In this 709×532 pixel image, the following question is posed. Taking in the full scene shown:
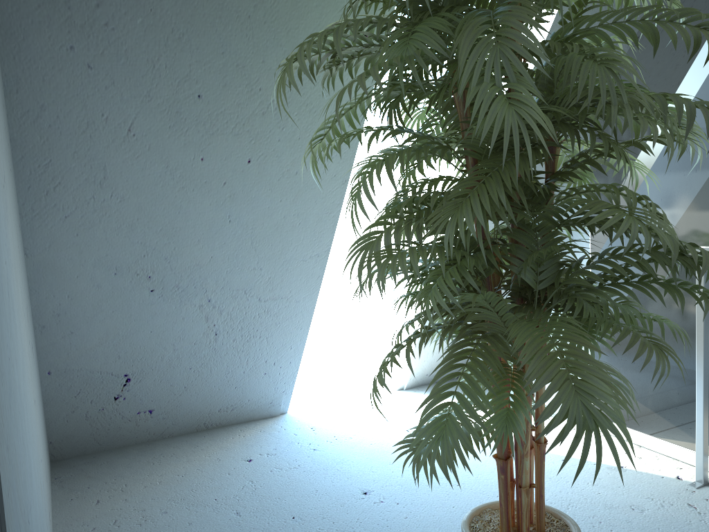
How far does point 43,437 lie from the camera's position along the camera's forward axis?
7.17ft

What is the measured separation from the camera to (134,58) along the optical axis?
5.69 feet

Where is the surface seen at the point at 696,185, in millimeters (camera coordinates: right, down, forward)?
(1262, -295, 2262)

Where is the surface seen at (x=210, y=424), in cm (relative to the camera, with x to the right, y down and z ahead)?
(-71, 78, 302)

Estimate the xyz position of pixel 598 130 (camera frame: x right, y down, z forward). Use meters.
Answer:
(0.51, -0.28, 1.29)

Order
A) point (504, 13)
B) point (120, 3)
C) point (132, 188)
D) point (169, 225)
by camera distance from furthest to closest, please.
point (169, 225), point (132, 188), point (120, 3), point (504, 13)

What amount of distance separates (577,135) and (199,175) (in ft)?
4.12

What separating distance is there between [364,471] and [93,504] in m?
1.03

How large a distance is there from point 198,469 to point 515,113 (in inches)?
83.4

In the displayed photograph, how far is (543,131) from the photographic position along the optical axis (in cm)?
126

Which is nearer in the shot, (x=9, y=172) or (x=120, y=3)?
(x=9, y=172)

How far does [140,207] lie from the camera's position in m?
2.06

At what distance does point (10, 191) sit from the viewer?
1500 millimetres

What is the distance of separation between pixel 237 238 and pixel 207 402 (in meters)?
0.98

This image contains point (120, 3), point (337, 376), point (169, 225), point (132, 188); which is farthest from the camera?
point (337, 376)

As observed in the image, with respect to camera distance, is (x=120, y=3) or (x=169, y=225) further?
(x=169, y=225)

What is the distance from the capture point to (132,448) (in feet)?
9.31

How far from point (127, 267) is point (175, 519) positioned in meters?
0.90

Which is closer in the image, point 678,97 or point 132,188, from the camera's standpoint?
point 678,97

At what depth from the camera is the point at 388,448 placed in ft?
8.82

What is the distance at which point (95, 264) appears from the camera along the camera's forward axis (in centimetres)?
214

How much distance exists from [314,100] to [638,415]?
1.85 meters

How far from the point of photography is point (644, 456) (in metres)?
2.48
